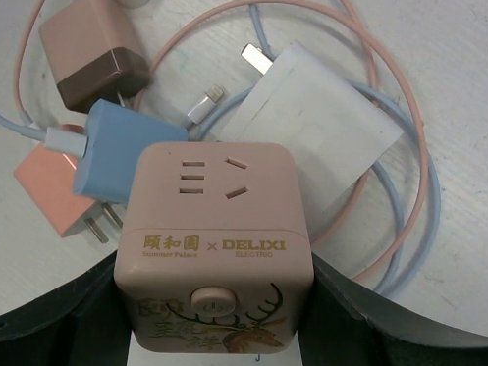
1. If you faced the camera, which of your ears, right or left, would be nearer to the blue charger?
Right
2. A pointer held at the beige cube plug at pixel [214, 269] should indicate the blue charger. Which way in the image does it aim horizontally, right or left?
Left
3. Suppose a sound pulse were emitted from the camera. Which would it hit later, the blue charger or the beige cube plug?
The blue charger
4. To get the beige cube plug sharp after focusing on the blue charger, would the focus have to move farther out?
No
